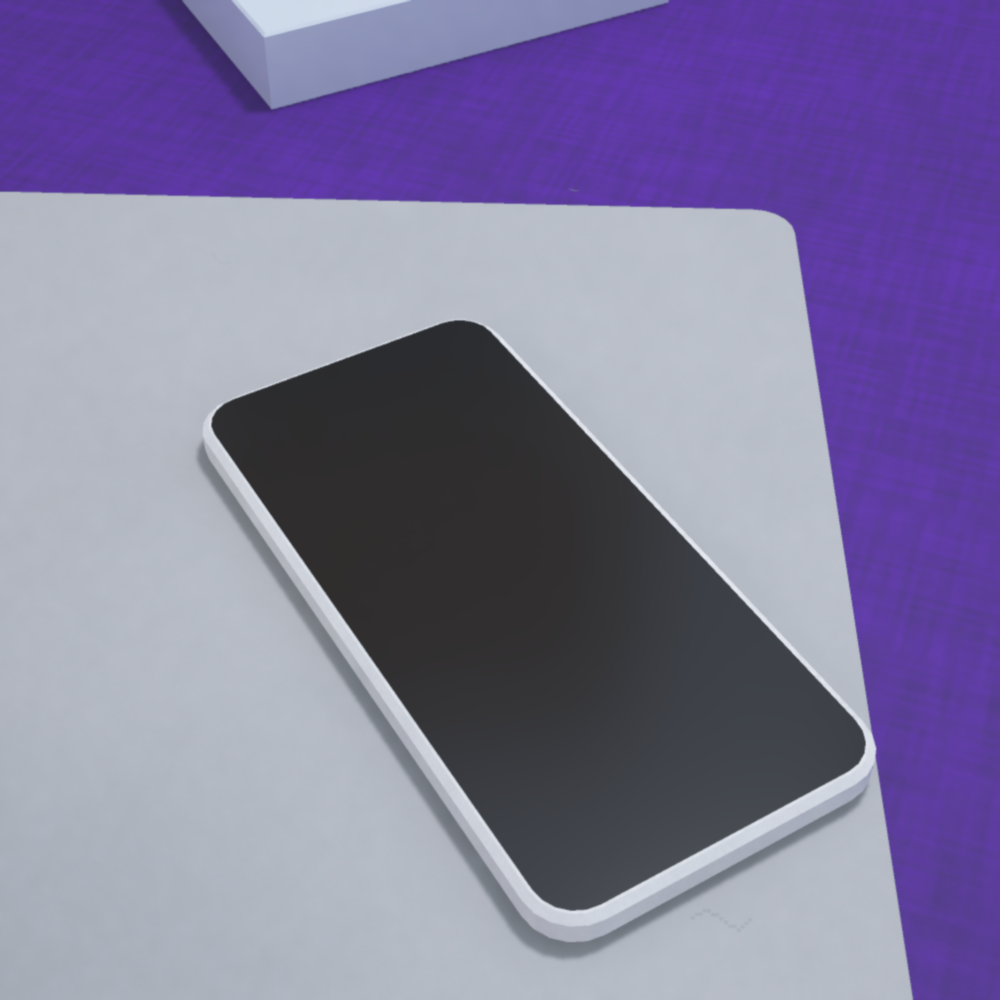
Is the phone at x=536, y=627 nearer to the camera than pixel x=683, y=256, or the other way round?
The phone at x=536, y=627
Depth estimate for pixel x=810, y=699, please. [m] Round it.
~0.30 m
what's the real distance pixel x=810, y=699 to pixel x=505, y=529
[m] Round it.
~0.07 m
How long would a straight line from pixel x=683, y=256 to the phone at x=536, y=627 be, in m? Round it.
~0.14 m
